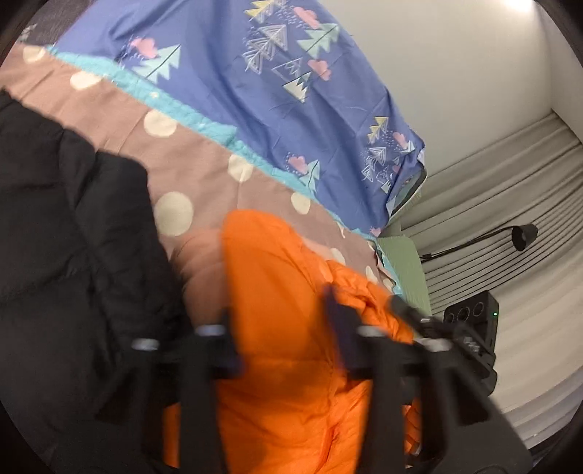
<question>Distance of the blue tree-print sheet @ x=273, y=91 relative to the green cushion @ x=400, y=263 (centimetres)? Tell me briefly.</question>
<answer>~95.9 cm</answer>
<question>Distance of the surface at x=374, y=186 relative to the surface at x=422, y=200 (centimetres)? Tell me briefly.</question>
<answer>~62.7 cm</answer>
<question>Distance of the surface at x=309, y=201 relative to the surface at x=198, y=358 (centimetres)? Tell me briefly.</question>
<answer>~55.8 cm</answer>
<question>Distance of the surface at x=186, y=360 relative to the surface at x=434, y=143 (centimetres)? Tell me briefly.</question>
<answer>~141.1 cm</answer>
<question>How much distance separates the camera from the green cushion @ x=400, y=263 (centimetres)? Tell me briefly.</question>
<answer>Around 104.4 cm.</answer>
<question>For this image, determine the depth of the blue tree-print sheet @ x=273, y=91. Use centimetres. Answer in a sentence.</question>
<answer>It's about 53.7 cm away.</answer>
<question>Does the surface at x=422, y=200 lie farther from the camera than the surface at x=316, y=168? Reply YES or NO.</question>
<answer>YES</answer>
